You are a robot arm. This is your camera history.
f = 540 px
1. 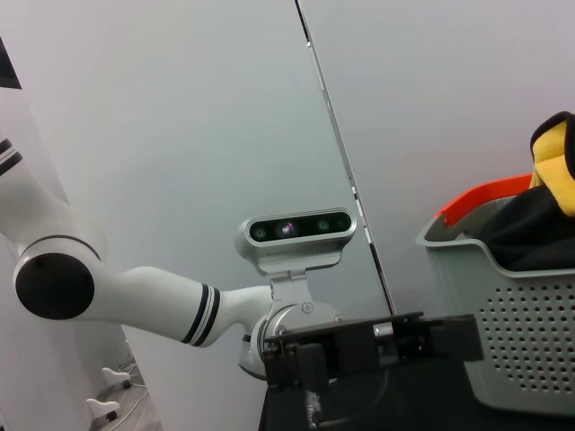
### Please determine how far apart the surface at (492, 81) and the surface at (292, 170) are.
As the crow flies, the surface at (492, 81) to the surface at (292, 170) is 11.5 inches.

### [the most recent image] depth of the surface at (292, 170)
The camera is separated from the surface at (292, 170) by 29.8 inches.

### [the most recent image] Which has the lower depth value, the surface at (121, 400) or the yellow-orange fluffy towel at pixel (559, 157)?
Of the surface at (121, 400) and the yellow-orange fluffy towel at pixel (559, 157), the shallower in depth is the yellow-orange fluffy towel at pixel (559, 157).

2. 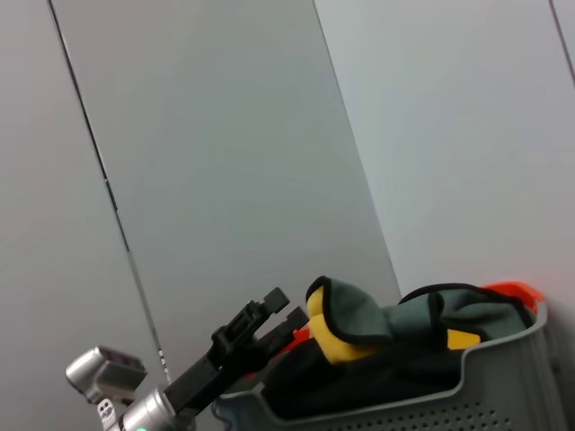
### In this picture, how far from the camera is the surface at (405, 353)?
From the viewpoint of this photo, the surface at (405, 353) is 21.4 inches away.

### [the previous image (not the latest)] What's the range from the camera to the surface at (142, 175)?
The depth of the surface at (142, 175) is 29.9 inches.

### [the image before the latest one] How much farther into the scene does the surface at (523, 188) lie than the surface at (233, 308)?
The additional distance from the camera to the surface at (523, 188), beyond the surface at (233, 308), is 6.8 inches.

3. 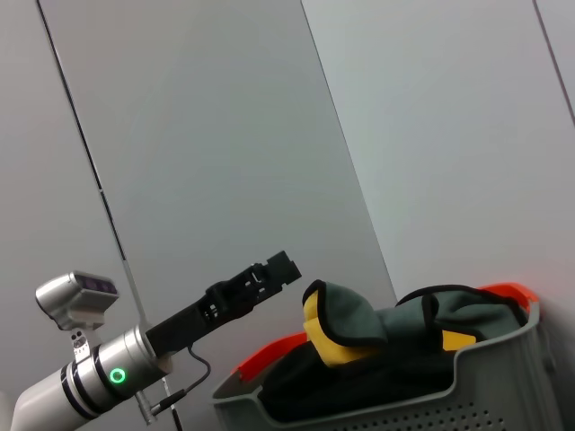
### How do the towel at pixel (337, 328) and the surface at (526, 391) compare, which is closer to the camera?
When the towel at pixel (337, 328) and the surface at (526, 391) are compared by distance to the camera, the closer is the surface at (526, 391).

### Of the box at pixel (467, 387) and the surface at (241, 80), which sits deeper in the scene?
For the box at pixel (467, 387) versus the surface at (241, 80), the deeper object is the surface at (241, 80).

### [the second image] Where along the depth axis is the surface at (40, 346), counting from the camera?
The surface at (40, 346) is at a depth of 29.0 inches.

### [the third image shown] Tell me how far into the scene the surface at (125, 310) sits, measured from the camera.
The surface at (125, 310) is at a depth of 30.4 inches.

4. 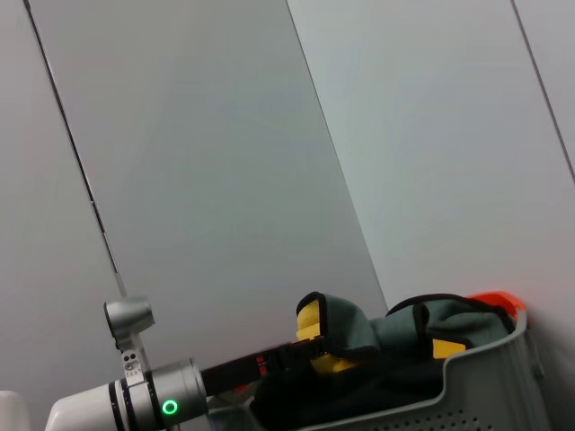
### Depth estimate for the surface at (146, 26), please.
The depth of the surface at (146, 26) is 33.1 inches.

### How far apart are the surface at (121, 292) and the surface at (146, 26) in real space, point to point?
As the crow flies, the surface at (121, 292) to the surface at (146, 26) is 16.0 inches.

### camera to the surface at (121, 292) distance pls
Along the camera's viewing axis, the surface at (121, 292) is 30.7 inches out.

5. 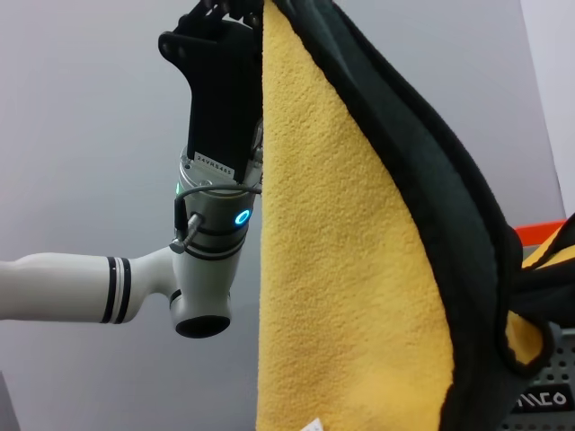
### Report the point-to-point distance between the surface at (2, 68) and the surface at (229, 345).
The Euclidean distance from the surface at (2, 68) to the surface at (229, 345) measures 17.8 inches.

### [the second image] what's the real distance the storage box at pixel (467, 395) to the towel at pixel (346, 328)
The 3D distance between the storage box at pixel (467, 395) and the towel at pixel (346, 328) comes to 5.4 inches.

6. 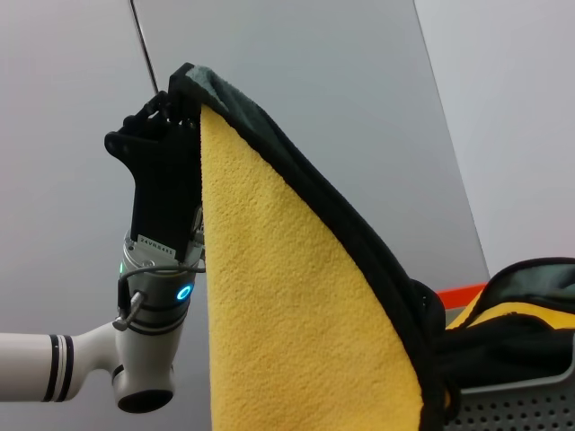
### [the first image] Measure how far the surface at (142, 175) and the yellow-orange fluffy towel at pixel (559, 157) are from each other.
From the surface at (142, 175) to the yellow-orange fluffy towel at pixel (559, 157) it is 20.4 inches.

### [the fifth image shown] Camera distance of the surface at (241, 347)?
The camera's distance to the surface at (241, 347) comes out to 28.4 inches.

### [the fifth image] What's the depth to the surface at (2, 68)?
The surface at (2, 68) lies at roughly 26.8 inches from the camera.

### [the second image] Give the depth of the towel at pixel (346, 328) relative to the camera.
The camera depth at the towel at pixel (346, 328) is 22.6 inches.

